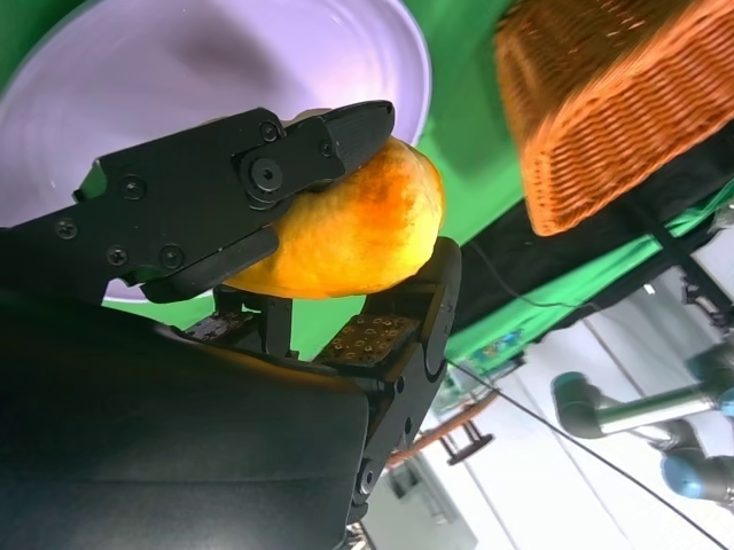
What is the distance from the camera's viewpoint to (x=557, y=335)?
1746 millimetres

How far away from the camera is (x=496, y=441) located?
70.31 inches

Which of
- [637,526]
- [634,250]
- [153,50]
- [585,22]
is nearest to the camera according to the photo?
[153,50]

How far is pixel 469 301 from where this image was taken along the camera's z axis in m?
0.79

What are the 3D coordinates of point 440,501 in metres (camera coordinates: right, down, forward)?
(0.201, 0.660, 1.286)

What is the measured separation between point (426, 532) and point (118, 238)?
1331 mm

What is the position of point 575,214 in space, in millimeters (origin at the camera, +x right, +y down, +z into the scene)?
(160, -47, 349)

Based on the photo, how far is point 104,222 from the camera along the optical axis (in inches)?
2.59

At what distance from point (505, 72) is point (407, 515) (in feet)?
3.92

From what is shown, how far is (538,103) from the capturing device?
8.44 inches

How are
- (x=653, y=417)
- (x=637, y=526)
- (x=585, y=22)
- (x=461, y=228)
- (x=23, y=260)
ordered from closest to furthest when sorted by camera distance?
(x=23, y=260)
(x=585, y=22)
(x=461, y=228)
(x=653, y=417)
(x=637, y=526)

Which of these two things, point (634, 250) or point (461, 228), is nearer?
point (461, 228)

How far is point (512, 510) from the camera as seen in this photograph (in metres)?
1.73

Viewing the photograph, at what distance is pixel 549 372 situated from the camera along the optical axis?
174.8cm

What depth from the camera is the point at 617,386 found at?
1.63 m

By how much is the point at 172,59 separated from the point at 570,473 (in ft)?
6.42

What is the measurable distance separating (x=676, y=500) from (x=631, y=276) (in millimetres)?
1066

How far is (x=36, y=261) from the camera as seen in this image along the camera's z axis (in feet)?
0.20

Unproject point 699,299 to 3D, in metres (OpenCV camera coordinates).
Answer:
(0.883, 0.069, 1.191)

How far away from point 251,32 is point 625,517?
2023 mm

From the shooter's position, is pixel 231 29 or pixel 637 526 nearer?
pixel 231 29

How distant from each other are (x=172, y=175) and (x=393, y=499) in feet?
4.17

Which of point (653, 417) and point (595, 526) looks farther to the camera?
point (595, 526)
